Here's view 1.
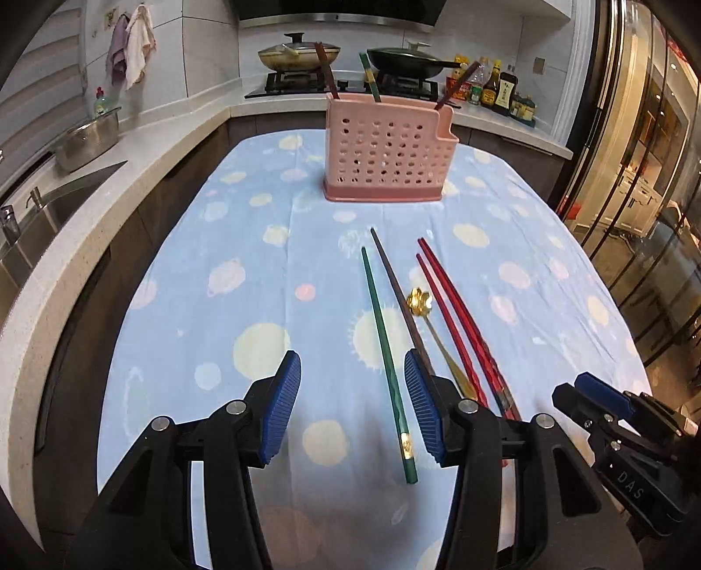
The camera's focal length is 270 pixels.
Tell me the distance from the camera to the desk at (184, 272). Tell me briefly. Roughly 26.0 cm.
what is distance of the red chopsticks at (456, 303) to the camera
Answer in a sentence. It's 25.8 cm away.
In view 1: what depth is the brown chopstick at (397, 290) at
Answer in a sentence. It's roughly 26.3 cm from the lens.
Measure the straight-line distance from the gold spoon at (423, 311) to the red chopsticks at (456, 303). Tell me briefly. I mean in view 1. 4.0 cm or so.
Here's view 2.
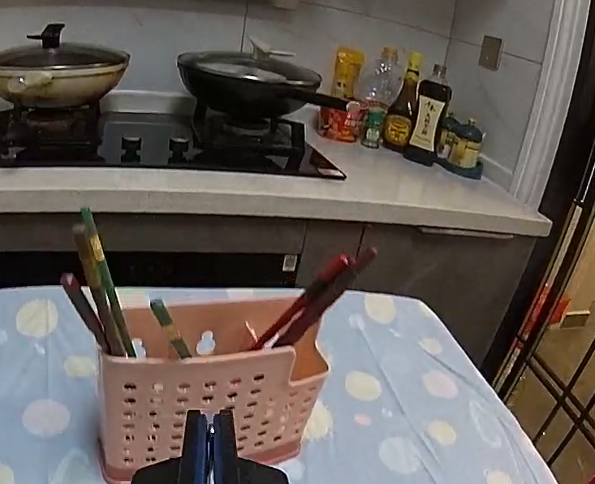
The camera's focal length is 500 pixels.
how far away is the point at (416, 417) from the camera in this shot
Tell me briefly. Maybe 51.8 cm.
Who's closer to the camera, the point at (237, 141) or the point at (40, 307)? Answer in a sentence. The point at (40, 307) is in front.
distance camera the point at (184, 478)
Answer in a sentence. The point at (184, 478) sits about 8.7 cm away.
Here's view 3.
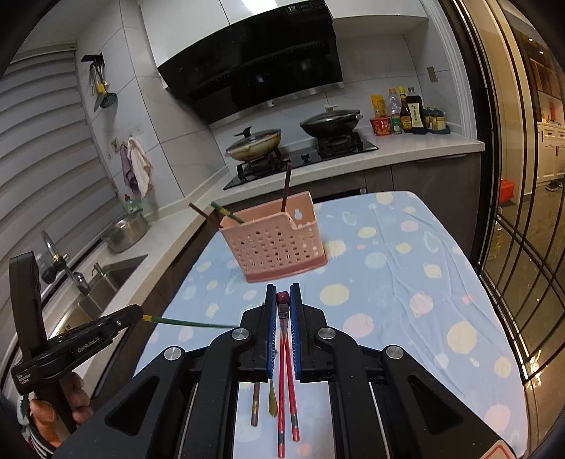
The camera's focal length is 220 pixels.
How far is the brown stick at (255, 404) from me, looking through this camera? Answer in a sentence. It's roughly 23.8 cm from the lens.
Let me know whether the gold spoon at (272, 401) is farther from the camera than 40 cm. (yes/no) No.
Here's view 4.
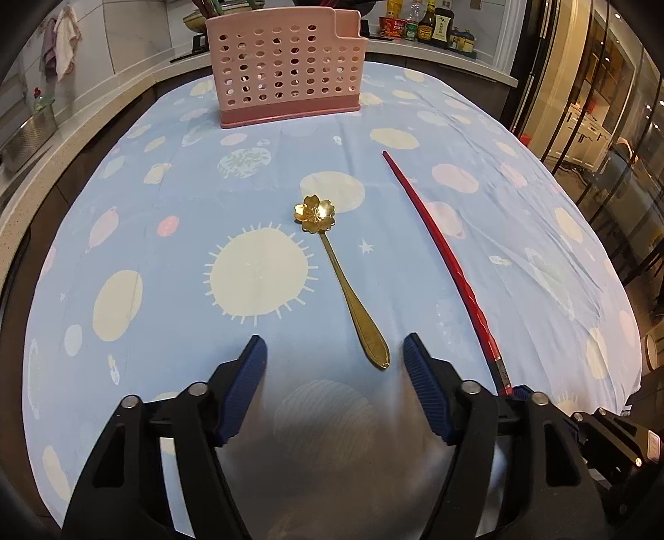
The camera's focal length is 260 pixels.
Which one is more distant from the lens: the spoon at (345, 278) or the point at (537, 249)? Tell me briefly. Farther: the point at (537, 249)
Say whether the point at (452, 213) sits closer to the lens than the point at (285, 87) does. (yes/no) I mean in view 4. Yes.
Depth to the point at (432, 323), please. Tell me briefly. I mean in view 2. Estimated at 70.3 cm.
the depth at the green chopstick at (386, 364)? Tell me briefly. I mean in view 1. Depth: 21.2 cm.
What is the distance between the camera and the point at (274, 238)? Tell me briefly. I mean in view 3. Depth: 41.3 cm.
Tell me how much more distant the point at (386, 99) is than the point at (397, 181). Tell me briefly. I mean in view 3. About 25.4 cm.
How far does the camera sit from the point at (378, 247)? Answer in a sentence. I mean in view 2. The point at (378, 247) sits about 99.6 cm away.
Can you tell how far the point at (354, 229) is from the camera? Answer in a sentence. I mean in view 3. It's roughly 52.1 cm from the lens.
